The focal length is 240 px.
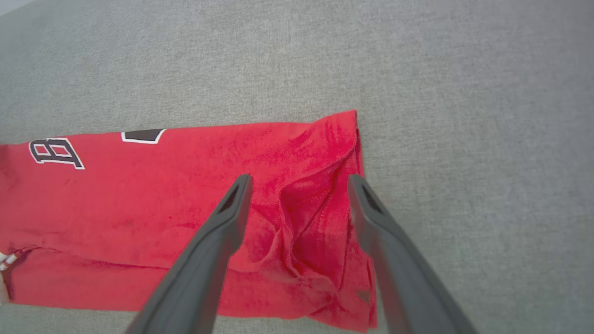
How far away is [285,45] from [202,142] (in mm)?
106

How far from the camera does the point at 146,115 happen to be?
0.208 m

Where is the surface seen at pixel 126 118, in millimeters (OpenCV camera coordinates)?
(-154, -44, 212)

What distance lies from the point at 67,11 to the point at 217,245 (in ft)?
1.464

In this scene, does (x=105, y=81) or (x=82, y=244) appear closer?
(x=82, y=244)

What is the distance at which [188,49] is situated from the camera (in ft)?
0.728

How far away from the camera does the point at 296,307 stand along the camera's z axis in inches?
5.90

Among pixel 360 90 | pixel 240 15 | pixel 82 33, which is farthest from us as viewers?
pixel 82 33

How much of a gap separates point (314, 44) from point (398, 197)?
137mm

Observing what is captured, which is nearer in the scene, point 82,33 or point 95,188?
point 95,188

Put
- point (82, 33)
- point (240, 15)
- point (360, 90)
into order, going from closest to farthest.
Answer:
1. point (360, 90)
2. point (240, 15)
3. point (82, 33)

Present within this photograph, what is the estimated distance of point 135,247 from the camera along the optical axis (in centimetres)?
17.5

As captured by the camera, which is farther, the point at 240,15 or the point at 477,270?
the point at 240,15

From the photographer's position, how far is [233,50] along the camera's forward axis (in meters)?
0.210

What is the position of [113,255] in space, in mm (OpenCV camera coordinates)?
(-139, 68, 177)

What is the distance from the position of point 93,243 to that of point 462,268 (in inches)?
10.43

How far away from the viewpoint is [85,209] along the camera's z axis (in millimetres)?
194

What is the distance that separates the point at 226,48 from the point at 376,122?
0.147 m

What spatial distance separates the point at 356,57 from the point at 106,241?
242 millimetres

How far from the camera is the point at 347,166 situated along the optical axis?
15.8 centimetres

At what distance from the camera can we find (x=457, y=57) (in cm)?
17.2

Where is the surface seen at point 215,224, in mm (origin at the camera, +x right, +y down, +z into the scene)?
(-27, 19, 79)

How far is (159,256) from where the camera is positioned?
17.0 centimetres
